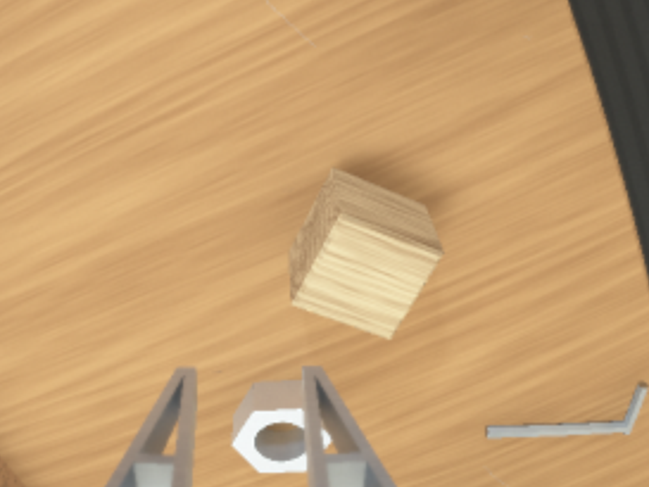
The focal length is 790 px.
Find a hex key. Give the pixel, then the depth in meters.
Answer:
(574, 428), 0.372 meters

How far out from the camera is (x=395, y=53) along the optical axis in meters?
0.280

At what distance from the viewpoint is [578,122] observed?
0.298 m

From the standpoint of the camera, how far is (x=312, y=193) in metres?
0.305

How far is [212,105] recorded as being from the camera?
0.935ft

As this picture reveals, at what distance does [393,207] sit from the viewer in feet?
0.955

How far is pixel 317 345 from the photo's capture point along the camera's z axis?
0.341m

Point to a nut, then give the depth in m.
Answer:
(272, 443), 0.357 m

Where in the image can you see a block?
(362,255)
